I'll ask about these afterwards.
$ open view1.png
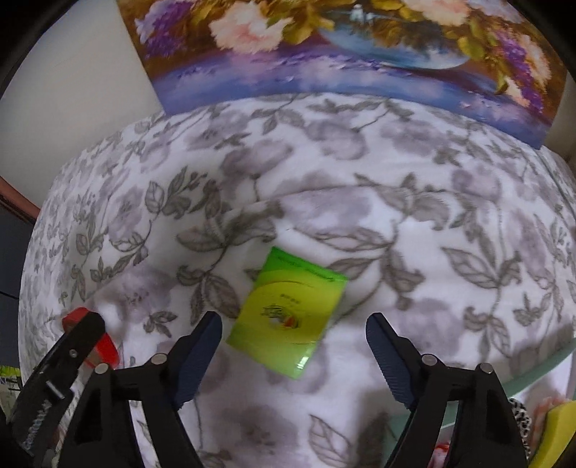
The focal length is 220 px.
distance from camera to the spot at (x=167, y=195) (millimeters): 188
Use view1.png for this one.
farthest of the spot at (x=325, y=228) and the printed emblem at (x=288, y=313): spot at (x=325, y=228)
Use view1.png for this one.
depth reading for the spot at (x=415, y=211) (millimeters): 143
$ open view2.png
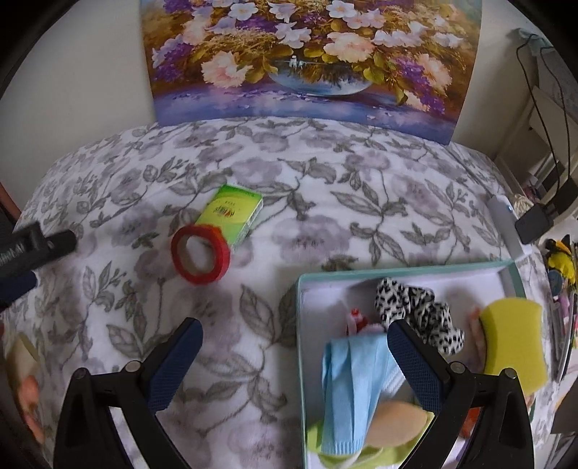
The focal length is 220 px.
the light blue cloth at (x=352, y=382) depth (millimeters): 115
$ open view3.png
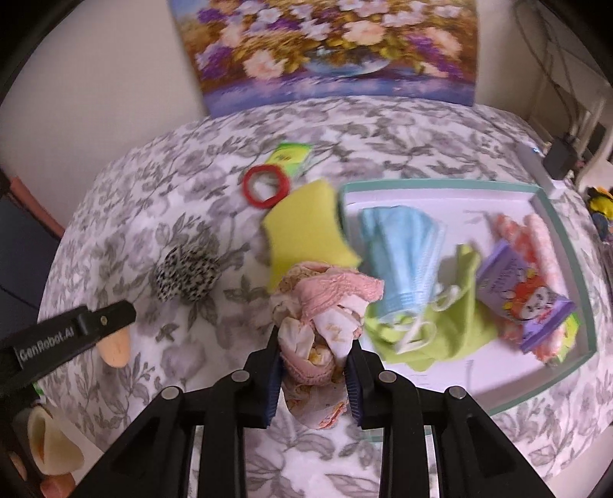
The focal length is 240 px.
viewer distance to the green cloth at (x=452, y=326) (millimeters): 165
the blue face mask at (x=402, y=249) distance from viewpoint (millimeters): 167
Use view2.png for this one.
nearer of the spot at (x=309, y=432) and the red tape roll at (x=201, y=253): spot at (x=309, y=432)
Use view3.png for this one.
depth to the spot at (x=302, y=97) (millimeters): 390
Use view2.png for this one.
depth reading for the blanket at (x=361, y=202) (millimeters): 247
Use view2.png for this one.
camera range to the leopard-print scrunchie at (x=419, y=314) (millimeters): 158
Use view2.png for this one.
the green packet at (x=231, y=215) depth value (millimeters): 202
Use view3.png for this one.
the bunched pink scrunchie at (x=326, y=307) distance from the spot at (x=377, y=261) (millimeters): 86
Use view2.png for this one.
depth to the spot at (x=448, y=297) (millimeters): 191
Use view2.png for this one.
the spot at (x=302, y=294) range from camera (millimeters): 189
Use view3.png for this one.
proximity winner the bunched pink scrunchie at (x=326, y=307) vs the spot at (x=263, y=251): bunched pink scrunchie at (x=326, y=307)
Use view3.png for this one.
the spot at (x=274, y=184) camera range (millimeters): 285
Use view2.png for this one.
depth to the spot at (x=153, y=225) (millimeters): 224
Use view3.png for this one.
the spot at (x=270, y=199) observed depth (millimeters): 255
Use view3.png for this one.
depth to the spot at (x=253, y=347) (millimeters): 202
